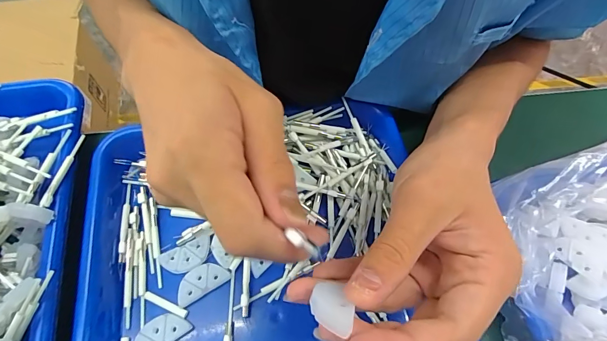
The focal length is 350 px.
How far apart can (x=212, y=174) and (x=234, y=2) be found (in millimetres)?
127

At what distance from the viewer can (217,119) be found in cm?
15.2

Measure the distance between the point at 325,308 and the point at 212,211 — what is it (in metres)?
0.061

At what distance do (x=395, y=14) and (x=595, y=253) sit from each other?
22.2 centimetres

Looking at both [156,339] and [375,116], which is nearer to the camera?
[156,339]

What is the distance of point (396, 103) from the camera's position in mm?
291

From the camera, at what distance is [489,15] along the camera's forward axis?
216mm

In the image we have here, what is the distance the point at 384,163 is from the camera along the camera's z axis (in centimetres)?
29.6

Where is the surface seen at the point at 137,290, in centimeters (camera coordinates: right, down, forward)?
(-12.0, 8.6, 25.3)

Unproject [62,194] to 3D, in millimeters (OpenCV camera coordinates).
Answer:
(-176, 17, 256)

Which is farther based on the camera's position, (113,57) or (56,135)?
(113,57)

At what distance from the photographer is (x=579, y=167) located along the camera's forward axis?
9.40 inches

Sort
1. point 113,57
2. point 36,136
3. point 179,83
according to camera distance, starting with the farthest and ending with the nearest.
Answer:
point 113,57
point 36,136
point 179,83

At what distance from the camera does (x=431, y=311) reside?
162 mm

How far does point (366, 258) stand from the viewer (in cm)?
15.9

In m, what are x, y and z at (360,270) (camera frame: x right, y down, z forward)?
(0.025, 0.044, 0.157)

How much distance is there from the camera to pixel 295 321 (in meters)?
0.247

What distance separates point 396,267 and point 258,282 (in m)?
0.133

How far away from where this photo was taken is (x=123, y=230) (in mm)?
268

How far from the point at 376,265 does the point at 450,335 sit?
39mm

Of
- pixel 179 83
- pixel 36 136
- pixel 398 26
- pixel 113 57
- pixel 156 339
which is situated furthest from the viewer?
pixel 113 57

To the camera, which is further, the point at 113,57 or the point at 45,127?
the point at 113,57

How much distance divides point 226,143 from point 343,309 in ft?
0.272
